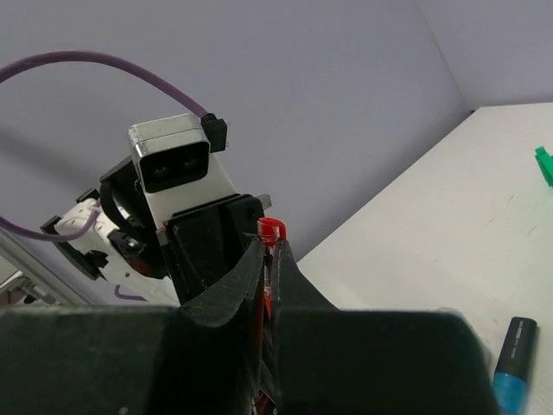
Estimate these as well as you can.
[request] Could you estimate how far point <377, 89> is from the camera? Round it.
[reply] 81 cm
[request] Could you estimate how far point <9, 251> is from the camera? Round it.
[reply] 65 cm
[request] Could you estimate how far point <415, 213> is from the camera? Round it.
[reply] 66 cm
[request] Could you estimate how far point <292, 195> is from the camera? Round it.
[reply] 80 cm
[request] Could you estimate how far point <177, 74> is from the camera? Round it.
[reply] 68 cm
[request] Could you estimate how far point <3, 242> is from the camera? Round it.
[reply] 64 cm
